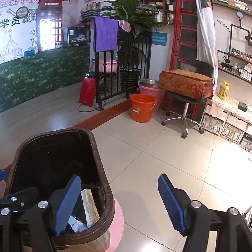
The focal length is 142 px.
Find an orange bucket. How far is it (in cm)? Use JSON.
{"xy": [142, 107], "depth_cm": 142.7}
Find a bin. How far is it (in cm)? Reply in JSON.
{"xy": [96, 167], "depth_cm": 25.7}
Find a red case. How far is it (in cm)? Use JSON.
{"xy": [185, 84], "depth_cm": 108.4}
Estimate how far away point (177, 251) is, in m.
0.538
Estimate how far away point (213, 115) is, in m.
1.304
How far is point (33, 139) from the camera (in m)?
0.333
